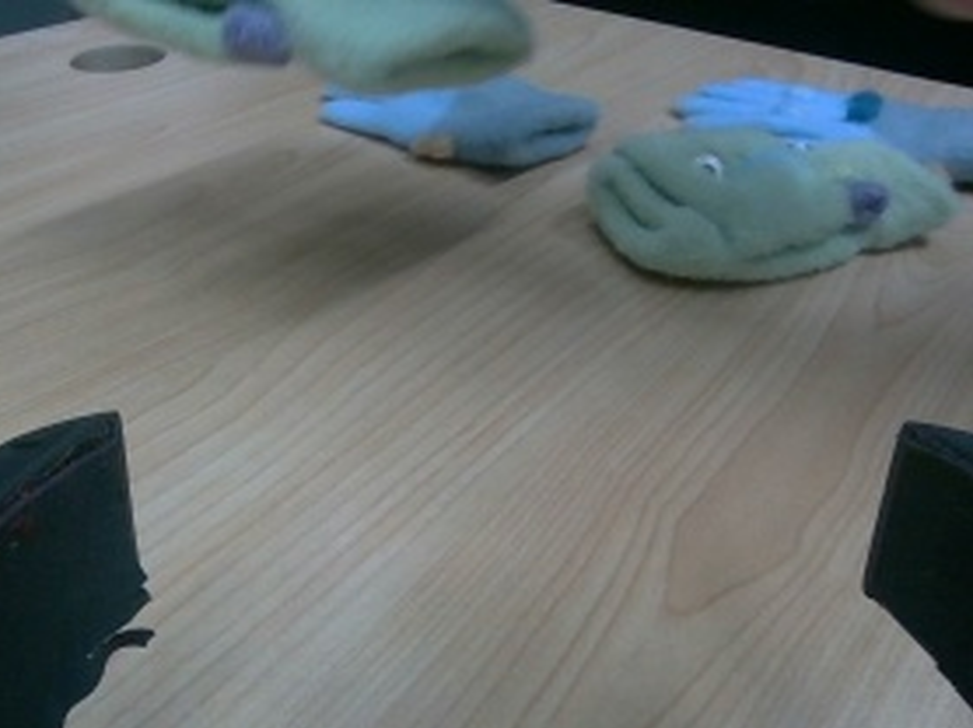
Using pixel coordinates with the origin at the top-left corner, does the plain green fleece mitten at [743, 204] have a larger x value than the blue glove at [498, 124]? Yes.
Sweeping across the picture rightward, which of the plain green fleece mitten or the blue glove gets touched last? The plain green fleece mitten.
